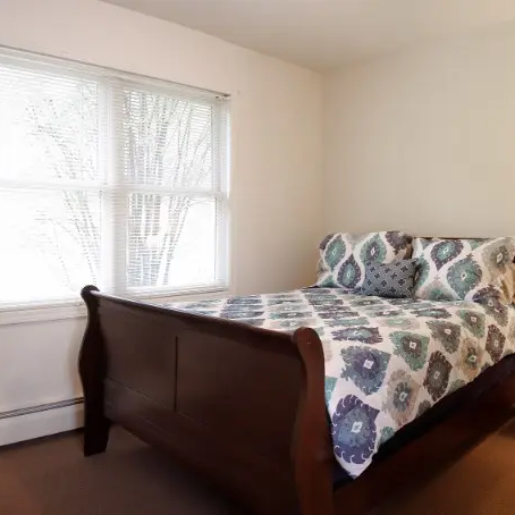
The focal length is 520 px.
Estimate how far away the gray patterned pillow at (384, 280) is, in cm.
307.6
